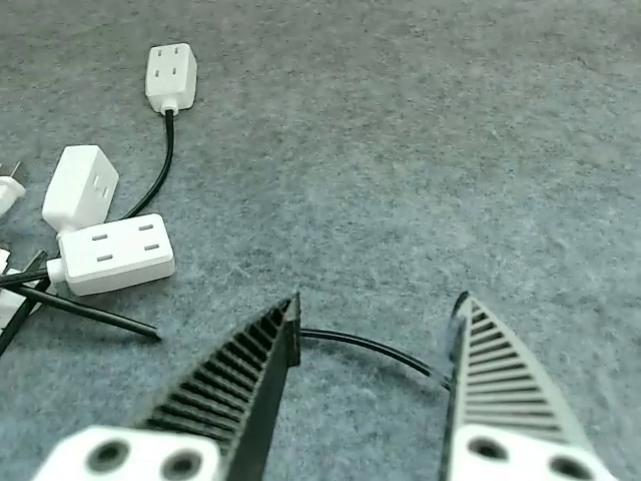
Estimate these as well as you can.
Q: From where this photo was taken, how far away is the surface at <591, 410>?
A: 7.4 inches
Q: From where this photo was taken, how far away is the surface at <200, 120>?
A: 11.9 inches
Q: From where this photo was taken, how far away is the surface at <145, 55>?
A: 13.7 inches
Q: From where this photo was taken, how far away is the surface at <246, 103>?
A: 12.3 inches
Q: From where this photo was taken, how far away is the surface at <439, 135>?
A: 11.2 inches
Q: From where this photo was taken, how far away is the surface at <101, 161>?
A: 9.9 inches
